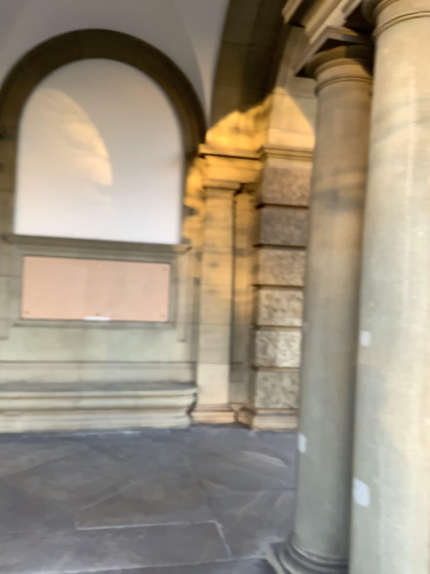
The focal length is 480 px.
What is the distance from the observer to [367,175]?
219 cm

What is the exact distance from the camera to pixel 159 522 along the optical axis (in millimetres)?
3420

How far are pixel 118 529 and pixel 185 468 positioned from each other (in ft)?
3.96

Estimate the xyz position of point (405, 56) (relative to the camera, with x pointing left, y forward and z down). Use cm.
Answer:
(-83, 209, -97)

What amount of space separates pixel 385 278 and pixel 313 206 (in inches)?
34.1

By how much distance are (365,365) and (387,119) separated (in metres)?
1.09

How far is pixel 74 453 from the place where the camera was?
4.75 meters

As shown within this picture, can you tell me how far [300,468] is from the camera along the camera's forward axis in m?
2.76

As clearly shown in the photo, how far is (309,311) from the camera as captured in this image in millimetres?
2789

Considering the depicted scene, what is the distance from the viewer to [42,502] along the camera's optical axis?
3666 mm

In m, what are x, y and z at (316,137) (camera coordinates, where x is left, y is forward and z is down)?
(-0.61, 2.89, -0.86)

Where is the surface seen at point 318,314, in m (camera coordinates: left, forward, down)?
(-0.59, 2.74, 0.19)

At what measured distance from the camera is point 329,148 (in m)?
2.77

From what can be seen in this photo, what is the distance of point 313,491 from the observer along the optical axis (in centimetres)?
271

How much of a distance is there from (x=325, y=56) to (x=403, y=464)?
7.31 ft

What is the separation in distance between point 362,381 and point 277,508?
6.67 feet

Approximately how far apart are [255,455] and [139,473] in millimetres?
1269

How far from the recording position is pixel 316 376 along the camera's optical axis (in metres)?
2.73
